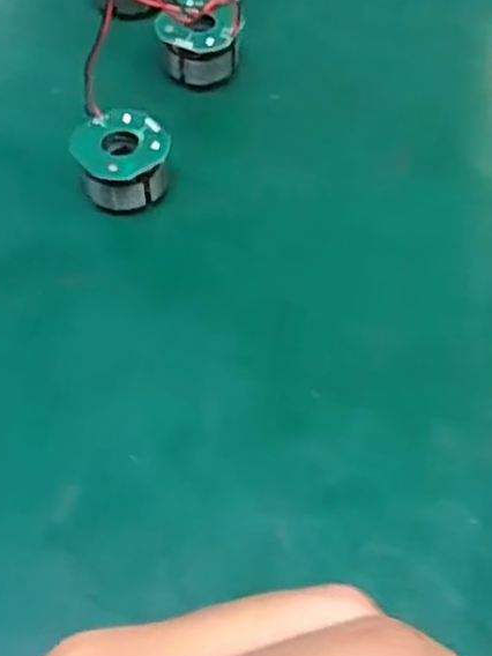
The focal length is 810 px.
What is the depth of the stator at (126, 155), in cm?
27.8
